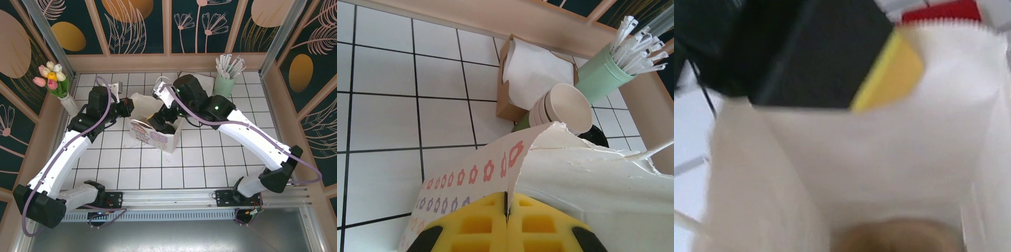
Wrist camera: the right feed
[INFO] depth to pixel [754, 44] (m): 0.168
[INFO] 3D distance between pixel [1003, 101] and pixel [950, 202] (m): 0.130
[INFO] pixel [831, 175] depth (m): 0.272
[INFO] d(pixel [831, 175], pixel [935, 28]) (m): 0.115
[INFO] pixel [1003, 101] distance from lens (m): 0.204
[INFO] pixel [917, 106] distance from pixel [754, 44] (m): 0.086
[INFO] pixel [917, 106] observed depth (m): 0.221
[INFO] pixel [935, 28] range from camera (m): 0.188
